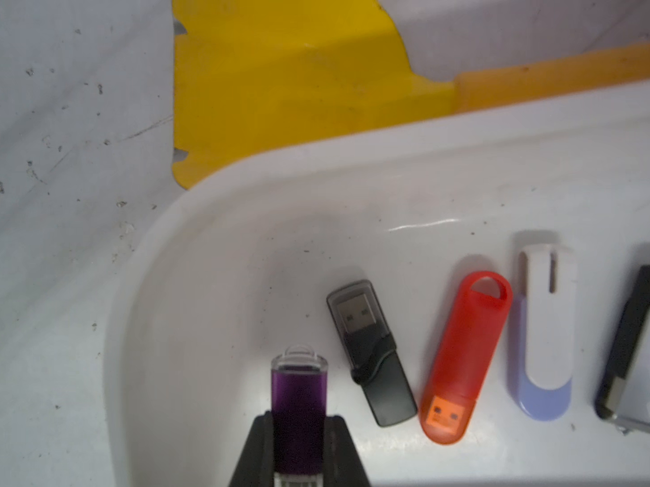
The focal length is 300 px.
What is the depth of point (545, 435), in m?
0.12
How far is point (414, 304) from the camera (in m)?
0.12
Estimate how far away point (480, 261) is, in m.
0.12
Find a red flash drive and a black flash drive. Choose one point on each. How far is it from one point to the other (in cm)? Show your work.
Red flash drive: at (479, 310), depth ≈ 11.2 cm
Black flash drive: at (366, 337), depth ≈ 11.8 cm
Gap in the image plane ≈ 4.2 cm
Depth gap = 11.8 - 11.2 = 0.6 cm
Distance = √(gap in the image plane² + depth gap²) = √(4.2² + 0.6²) = 4.2 cm
